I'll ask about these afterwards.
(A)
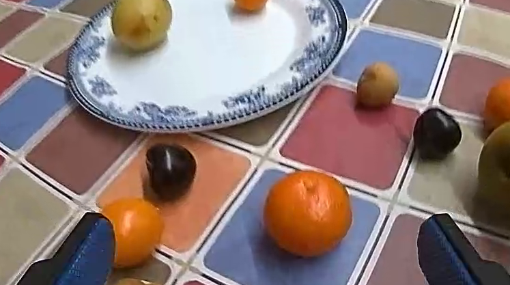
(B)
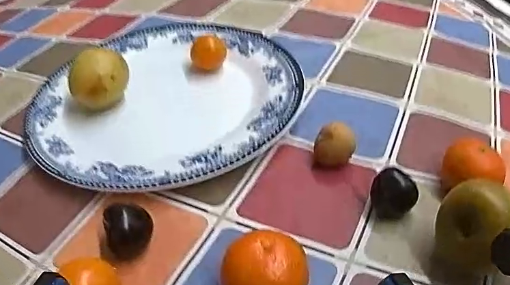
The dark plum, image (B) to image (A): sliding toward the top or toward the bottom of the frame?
toward the top

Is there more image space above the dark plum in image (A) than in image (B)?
no

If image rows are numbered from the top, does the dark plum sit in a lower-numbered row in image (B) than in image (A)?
no

